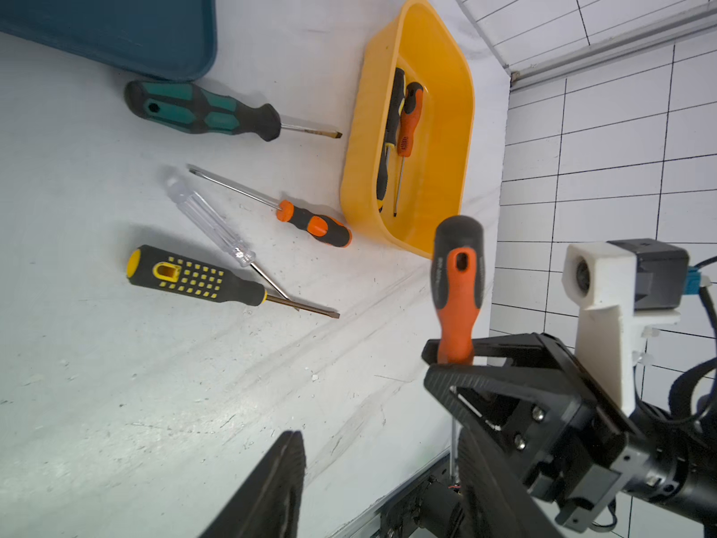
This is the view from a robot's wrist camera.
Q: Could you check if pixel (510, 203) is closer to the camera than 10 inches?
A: no
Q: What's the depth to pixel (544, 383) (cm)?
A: Roughly 15.5 centimetres from the viewpoint.
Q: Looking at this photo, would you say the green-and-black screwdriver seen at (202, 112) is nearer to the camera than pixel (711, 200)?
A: yes
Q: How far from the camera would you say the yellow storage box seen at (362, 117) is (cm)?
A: Roughly 30.3 centimetres from the viewpoint.
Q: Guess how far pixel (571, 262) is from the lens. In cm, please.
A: I'd say 16.0 centimetres.
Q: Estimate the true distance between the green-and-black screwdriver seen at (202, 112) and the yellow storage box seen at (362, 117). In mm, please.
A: Around 151 millimetres, point to point.
